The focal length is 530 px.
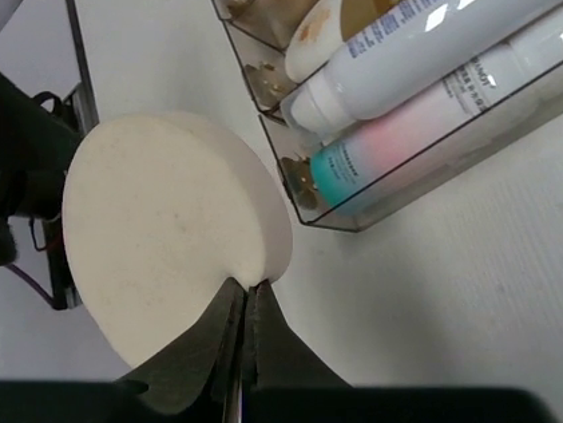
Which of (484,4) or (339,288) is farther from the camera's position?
(339,288)

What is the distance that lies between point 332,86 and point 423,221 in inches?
4.13

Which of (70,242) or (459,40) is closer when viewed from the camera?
(70,242)

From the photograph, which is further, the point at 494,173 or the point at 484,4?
the point at 494,173

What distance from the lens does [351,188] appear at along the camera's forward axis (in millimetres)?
312

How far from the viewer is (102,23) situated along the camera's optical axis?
57.5cm

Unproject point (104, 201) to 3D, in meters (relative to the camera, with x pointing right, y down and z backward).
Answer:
(-0.054, -0.003, -0.161)

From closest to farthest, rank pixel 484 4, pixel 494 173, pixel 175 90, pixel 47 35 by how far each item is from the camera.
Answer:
1. pixel 484 4
2. pixel 494 173
3. pixel 175 90
4. pixel 47 35

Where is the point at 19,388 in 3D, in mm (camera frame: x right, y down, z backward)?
(-17, 12, -33)

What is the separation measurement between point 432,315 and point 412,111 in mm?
121

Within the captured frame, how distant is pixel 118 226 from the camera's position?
160 millimetres

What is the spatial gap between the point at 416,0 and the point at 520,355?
0.634 ft

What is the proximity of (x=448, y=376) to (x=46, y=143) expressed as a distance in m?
0.252

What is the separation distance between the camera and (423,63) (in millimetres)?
263

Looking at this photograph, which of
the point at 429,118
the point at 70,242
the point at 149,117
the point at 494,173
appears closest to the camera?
the point at 149,117

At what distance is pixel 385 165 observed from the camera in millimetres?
298

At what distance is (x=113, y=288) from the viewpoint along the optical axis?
0.167 metres

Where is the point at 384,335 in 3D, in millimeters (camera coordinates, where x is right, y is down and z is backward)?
(66, 79, -332)

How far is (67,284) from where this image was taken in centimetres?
55.1

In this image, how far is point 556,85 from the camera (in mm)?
258

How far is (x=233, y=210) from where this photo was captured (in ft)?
0.444

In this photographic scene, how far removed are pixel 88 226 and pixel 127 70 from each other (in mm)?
408

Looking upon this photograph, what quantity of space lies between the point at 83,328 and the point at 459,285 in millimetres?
385
